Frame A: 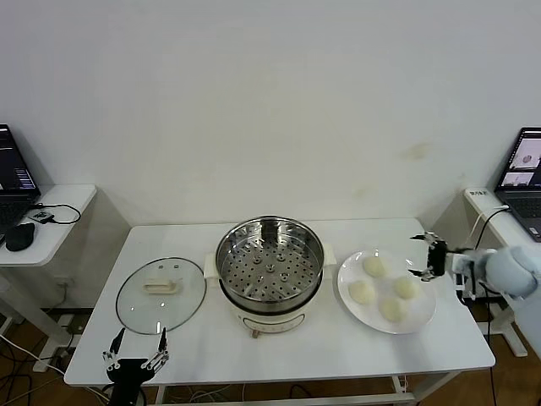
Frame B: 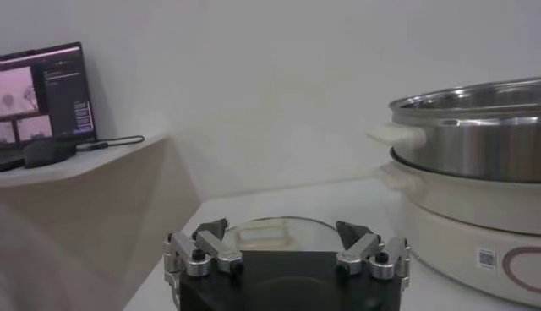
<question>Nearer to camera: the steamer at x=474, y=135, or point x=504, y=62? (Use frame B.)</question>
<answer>the steamer at x=474, y=135</answer>
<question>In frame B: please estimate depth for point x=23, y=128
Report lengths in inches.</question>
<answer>29.3 in</answer>
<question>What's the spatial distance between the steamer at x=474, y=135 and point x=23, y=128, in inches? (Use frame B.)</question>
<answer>39.1 in</answer>
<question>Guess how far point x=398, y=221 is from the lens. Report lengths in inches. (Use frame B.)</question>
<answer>20.2 in</answer>
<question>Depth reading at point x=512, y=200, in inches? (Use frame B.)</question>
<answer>10.4 in</answer>
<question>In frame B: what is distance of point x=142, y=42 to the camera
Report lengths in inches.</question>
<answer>28.4 in</answer>
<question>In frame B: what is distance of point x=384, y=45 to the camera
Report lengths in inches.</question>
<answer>26.4 in</answer>
